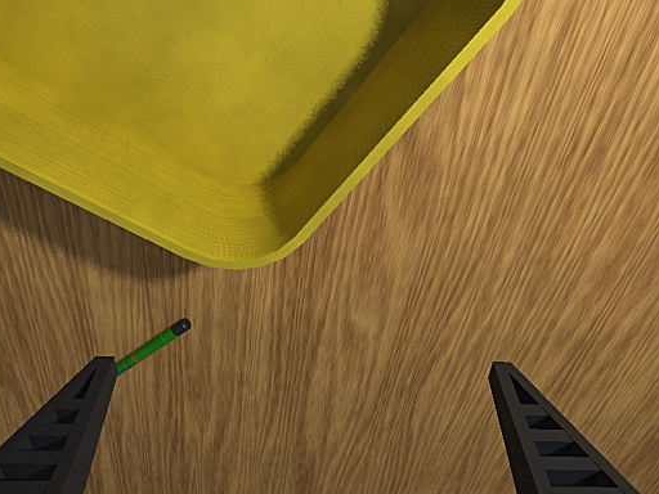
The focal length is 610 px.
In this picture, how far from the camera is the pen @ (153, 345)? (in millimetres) 535 millimetres.
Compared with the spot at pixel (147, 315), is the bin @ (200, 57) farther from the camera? No.
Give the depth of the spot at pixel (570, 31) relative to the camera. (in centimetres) 37.2 centimetres.
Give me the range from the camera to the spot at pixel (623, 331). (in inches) 21.6 inches.
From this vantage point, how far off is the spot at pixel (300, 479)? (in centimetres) 70.1 centimetres.
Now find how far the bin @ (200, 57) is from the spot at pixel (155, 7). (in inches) 1.5 inches.
